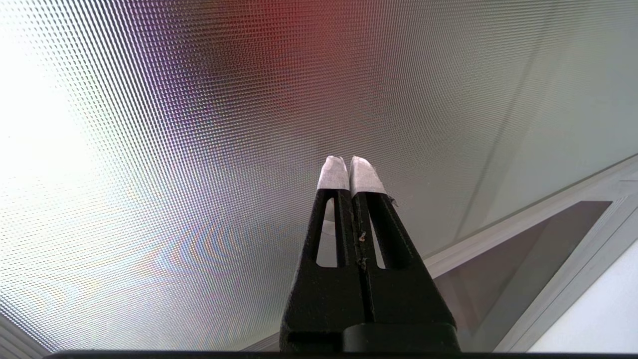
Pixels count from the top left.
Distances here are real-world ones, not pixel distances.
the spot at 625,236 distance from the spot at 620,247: 1.0 inches
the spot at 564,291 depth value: 22.1 inches
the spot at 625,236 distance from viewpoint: 18.2 inches
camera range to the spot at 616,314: 20.0 inches
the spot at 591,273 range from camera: 20.7 inches
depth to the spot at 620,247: 18.8 inches
